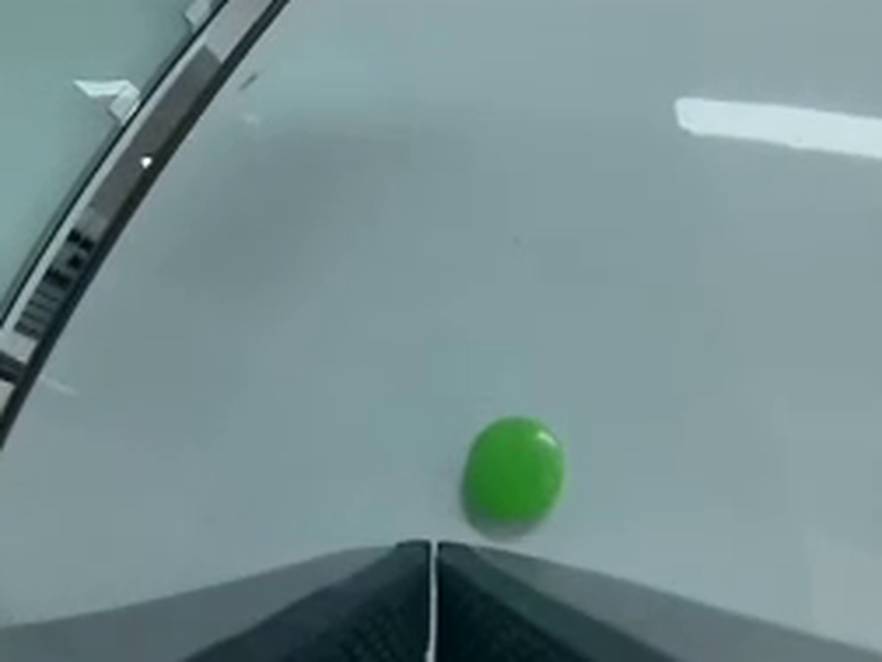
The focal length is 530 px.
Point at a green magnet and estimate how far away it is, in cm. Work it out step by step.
Pixel: (512, 471)
Endpoints: (463, 478), (568, 478)
Size in the image = 568 − 463 = 105 px
Physical size ≈ 3.3 cm
Distance = focal length × physical size / size in the image = 530 × 3.3 / 105 = 16.7 cm
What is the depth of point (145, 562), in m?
0.205
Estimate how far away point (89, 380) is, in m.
0.281
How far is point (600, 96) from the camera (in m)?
0.215
